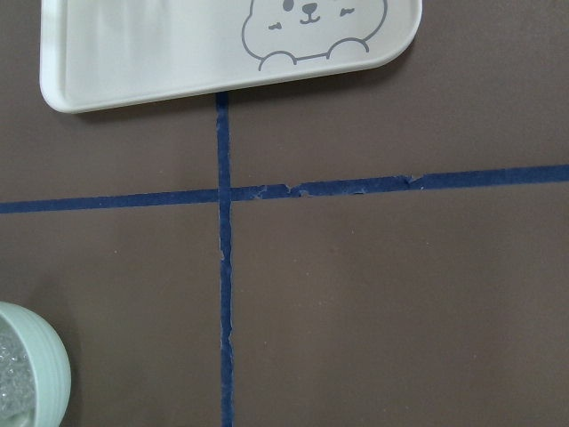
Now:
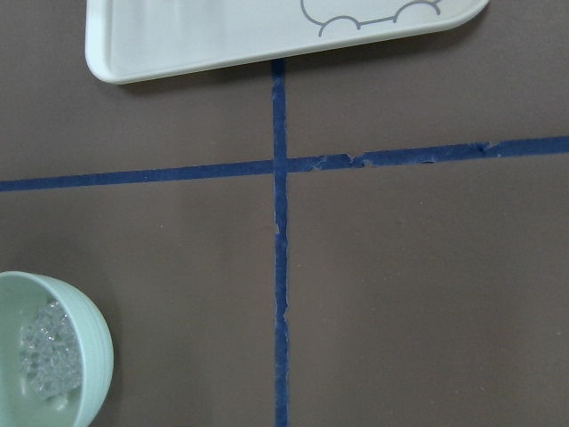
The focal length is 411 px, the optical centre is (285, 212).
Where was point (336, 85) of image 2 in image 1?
[275, 118]
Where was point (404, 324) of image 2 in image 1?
[337, 346]
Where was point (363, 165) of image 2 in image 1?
[300, 195]
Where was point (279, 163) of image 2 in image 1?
[223, 192]
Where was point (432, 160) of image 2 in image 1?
[362, 191]
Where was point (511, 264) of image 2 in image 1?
[433, 291]
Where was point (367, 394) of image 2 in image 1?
[304, 412]
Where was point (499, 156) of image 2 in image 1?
[422, 188]
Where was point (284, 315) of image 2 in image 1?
[229, 337]
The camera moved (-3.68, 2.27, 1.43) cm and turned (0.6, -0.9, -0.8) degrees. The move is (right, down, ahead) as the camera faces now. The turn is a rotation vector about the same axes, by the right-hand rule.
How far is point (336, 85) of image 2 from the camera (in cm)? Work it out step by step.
In image 1: (275, 118)
Lens distortion: small
Without the rotation = (275, 118) rotated by (-0.6, 0.9, 0.8) degrees = (283, 122)
Shift in x = 283 - 336 = -53 px
Pixels from centre = 283 - 285 = -2 px
Depth = (focal length * move right - pixels from centre * move ahead) / shift = (411 * (-3.68) - (-2) * 1.43) / (-53) = (-1512.48 - (-2.86)) / (-53) = -1509.62 / (-53) = 28.5 cm
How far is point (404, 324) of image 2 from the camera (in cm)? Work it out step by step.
In image 1: (337, 346)
Lens distortion: small
Without the rotation = (337, 346) rotated by (-0.6, 0.9, 0.8) degrees = (342, 352)
Shift in x = 342 - 404 = -62 px
Pixels from centre = 342 - 285 = 57 px
Depth = (focal length * move right - pixels from centre * move ahead) / shift = (411 * (-3.68) - 57 * 1.43) / (-62) = (-1512.48 - 81.51) / (-62) = -1593.99 / (-62) = 25.7 cm
